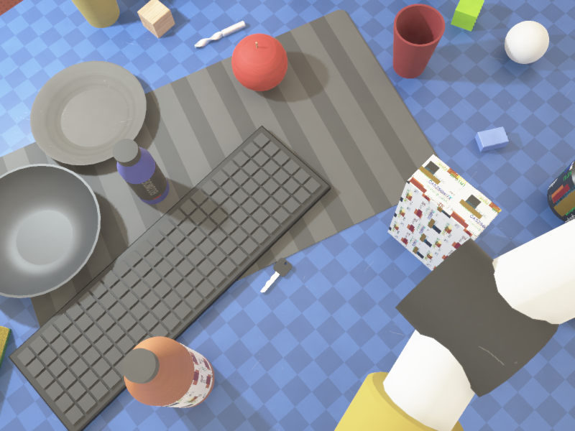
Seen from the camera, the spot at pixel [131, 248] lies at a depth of 75 centimeters.
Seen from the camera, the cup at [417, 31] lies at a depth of 80 centimeters.
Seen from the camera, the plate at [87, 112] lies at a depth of 83 centimeters.
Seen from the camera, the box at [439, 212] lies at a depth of 59 centimeters.
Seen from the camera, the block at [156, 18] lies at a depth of 84 centimeters.
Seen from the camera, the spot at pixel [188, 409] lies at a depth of 70 centimeters.
